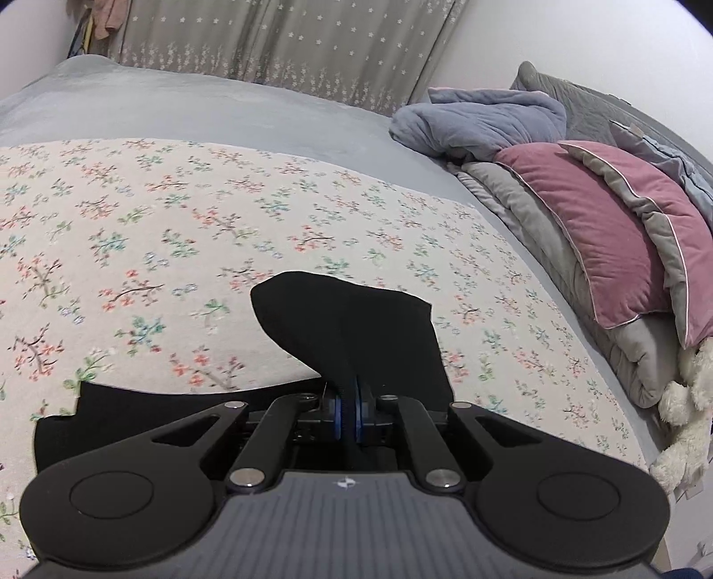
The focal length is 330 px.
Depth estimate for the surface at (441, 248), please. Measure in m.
approximately 0.462 meters
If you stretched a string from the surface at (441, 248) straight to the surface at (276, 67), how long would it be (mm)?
approximately 1918 millimeters
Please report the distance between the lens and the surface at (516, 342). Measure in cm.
approximately 36.6 centimeters
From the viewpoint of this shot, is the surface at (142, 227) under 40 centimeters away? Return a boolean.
true
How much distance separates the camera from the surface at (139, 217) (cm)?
approximately 28.3 centimeters
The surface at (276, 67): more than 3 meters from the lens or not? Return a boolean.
false
